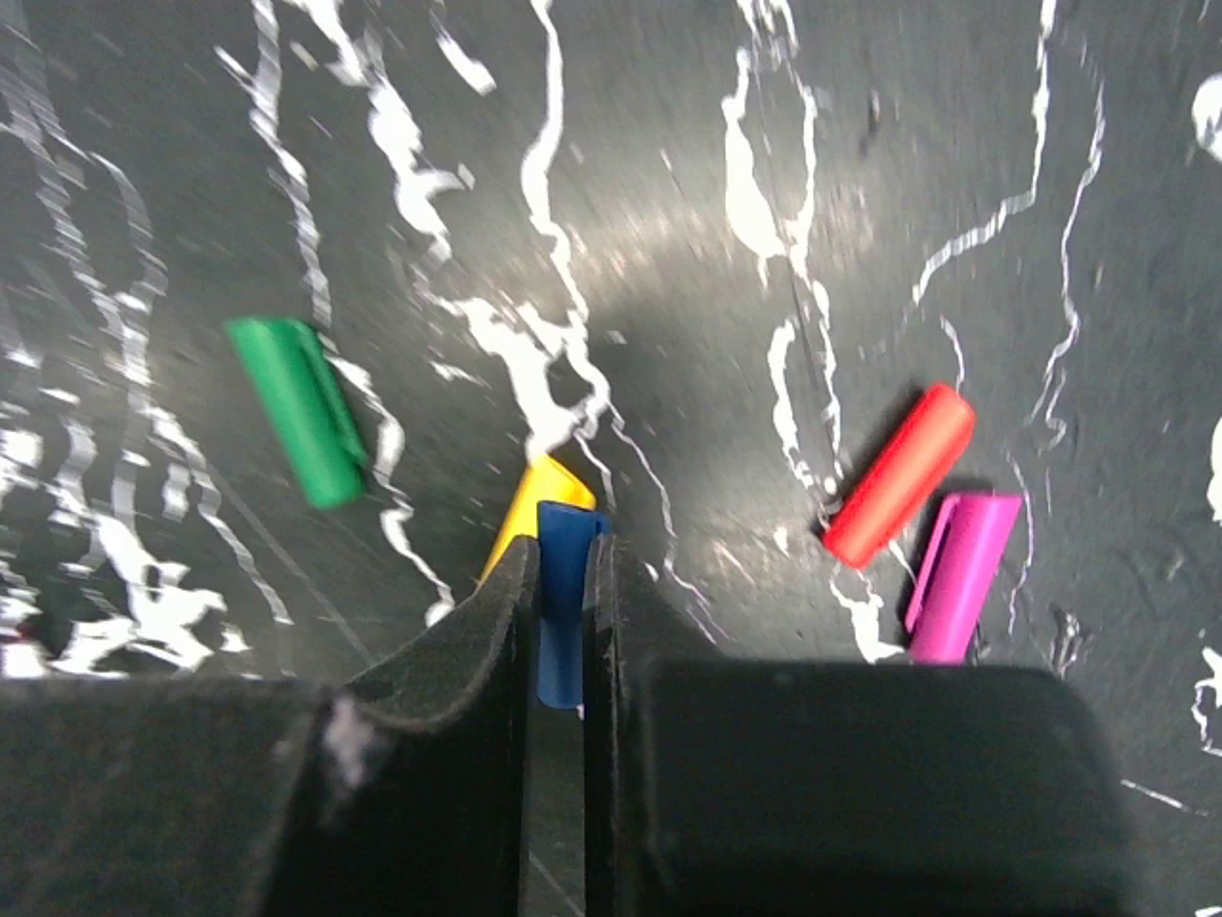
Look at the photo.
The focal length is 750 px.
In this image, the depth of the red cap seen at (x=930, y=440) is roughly 155 millimeters.
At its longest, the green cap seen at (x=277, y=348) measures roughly 41 millimeters.
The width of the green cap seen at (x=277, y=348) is 15 millimeters.
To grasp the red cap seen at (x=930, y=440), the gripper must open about 14 millimeters.
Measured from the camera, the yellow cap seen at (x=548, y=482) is 160 millimeters away.
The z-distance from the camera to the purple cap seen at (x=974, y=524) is 159 millimeters.
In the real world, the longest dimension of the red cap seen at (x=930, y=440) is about 41 millimeters.
